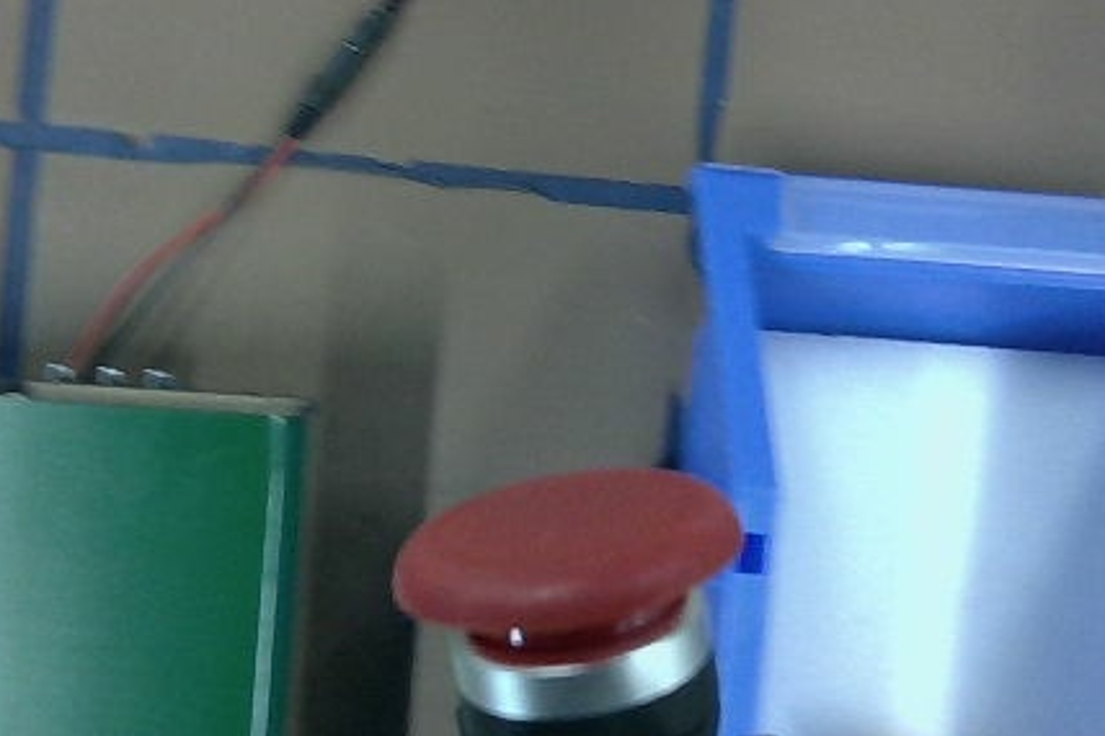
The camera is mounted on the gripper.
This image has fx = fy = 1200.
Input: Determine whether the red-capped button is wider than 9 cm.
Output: no
